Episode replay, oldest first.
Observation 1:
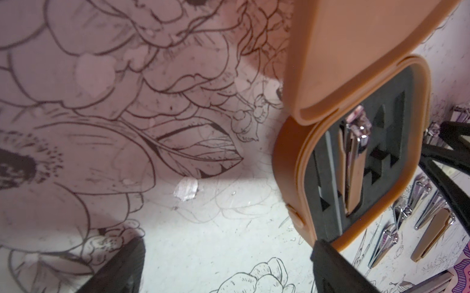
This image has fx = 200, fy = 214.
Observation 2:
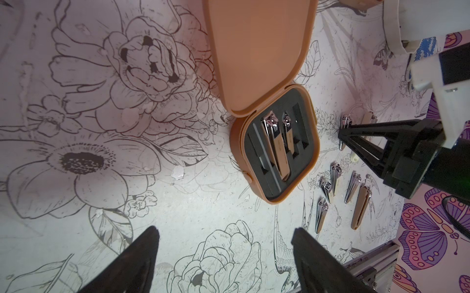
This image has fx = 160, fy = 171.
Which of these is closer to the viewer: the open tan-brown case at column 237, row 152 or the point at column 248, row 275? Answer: open tan-brown case at column 237, row 152
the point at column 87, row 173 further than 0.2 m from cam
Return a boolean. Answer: false
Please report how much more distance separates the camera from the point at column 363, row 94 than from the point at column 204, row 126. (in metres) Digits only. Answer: 0.133
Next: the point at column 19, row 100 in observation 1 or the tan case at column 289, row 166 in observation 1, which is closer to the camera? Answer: point at column 19, row 100 in observation 1
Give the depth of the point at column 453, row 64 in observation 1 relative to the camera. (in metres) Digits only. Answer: 0.169
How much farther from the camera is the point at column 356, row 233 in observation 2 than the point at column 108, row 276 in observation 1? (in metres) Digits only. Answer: 0.289
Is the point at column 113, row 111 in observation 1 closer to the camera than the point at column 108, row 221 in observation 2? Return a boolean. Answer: true
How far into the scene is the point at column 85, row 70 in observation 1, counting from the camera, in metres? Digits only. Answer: 0.065
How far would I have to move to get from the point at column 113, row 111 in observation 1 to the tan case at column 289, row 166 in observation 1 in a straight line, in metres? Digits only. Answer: 0.080
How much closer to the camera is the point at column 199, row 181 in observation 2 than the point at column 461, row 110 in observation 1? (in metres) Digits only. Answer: 0.051
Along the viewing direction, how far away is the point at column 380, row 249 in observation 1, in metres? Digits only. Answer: 0.237
